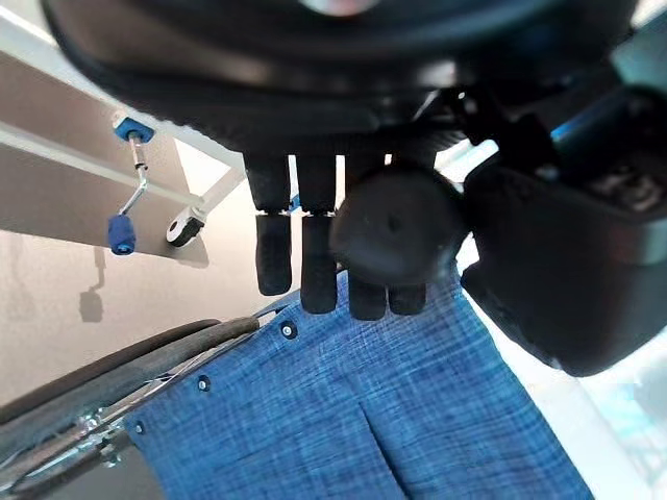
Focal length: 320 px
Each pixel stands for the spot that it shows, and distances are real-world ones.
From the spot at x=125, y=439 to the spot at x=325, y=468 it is 158 mm.
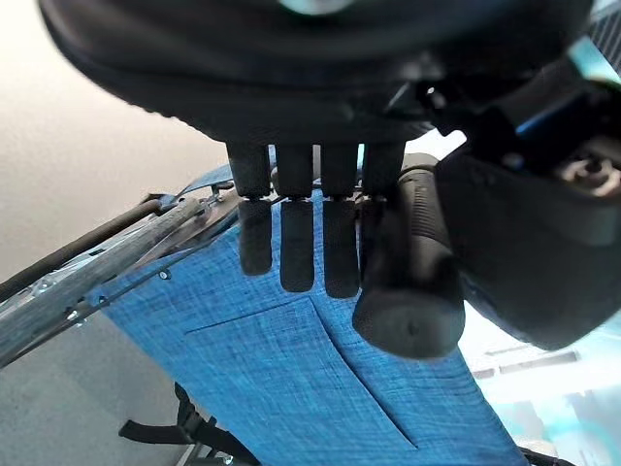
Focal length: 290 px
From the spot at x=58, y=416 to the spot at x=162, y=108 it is 842 mm.
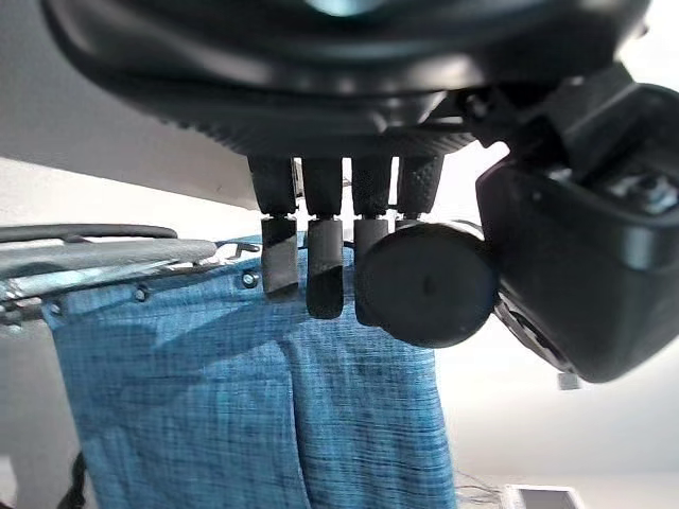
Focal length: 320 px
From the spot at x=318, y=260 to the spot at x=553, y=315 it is 85 mm.
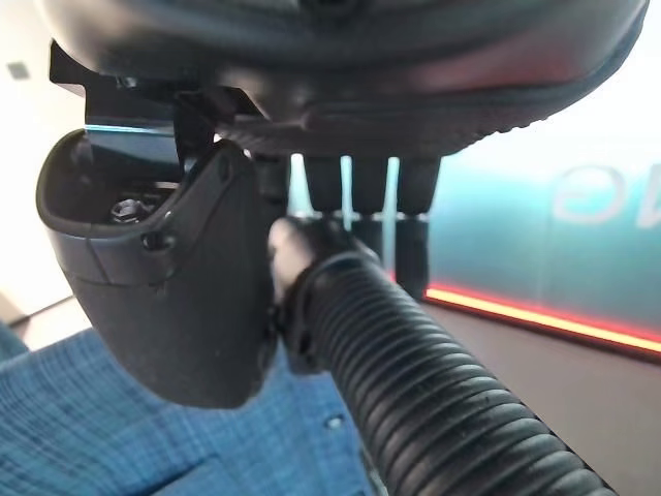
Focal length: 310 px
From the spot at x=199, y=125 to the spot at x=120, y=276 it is 32 mm.
